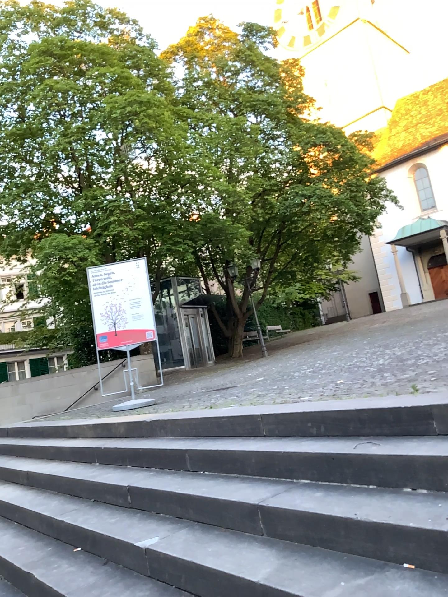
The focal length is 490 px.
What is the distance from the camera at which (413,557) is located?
1.70 metres

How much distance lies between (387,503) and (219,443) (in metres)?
1.54

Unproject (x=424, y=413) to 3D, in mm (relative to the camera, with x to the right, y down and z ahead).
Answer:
(966, 578, 2354)

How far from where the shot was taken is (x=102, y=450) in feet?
14.0

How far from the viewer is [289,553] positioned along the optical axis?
2.01 metres

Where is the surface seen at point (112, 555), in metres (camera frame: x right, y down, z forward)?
(-0.61, 1.45, 2.70)

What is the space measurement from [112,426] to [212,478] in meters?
1.97

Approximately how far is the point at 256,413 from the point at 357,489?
1159 millimetres

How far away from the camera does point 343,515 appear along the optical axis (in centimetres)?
190

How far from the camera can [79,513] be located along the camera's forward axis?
333 cm

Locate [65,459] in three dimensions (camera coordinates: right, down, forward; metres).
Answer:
(-1.41, 1.50, 4.41)

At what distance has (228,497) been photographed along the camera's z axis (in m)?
2.49

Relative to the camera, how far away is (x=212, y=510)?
8.32 ft

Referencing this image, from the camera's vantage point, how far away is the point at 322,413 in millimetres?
2834

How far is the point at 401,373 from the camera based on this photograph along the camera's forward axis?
3.96 meters
